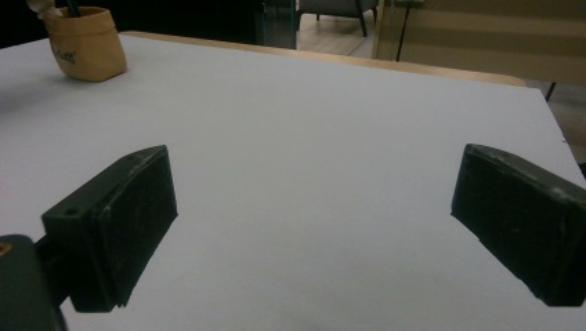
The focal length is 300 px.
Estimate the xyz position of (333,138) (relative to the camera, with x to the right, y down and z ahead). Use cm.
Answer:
(3.7, -2.5, 26.9)

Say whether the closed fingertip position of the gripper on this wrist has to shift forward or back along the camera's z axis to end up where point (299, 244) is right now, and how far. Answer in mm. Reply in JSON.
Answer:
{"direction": "forward", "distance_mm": 63}

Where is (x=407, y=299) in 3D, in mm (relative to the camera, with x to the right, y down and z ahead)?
(56, 66, 146)

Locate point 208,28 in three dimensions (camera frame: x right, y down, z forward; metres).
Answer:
(-0.403, -0.664, 1.432)

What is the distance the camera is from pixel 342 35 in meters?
3.293

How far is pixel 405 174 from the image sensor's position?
0.225m

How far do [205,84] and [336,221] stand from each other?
0.269 m

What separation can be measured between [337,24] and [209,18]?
270.6cm

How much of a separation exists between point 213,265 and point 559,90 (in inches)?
101.57

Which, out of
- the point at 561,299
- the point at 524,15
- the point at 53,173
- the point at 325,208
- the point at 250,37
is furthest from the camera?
the point at 250,37

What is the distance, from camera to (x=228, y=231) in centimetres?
18.5

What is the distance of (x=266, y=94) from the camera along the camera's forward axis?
0.349m

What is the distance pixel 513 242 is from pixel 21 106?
45.2cm

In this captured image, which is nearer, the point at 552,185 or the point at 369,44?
the point at 552,185

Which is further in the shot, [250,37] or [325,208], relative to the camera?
[250,37]

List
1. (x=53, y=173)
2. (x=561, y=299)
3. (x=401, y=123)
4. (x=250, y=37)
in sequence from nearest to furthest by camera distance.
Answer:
(x=561, y=299) < (x=53, y=173) < (x=401, y=123) < (x=250, y=37)

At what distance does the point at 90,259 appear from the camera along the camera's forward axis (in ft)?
0.191

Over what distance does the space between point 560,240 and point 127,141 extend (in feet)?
0.967

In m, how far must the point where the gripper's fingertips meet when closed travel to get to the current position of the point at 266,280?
0.072

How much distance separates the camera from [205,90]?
0.362 metres

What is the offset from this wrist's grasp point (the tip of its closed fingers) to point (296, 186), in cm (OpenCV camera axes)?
(-0.6, 0.7, 10.5)

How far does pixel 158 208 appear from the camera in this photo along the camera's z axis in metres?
0.080

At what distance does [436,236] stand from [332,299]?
0.076 metres

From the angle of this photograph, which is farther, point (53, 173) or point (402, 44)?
point (402, 44)

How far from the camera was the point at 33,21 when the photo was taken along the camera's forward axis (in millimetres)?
1047

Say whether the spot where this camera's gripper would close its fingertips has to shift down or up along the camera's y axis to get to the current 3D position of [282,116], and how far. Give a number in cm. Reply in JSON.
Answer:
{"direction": "up", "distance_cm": 5.9}

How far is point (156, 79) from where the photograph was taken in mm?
395
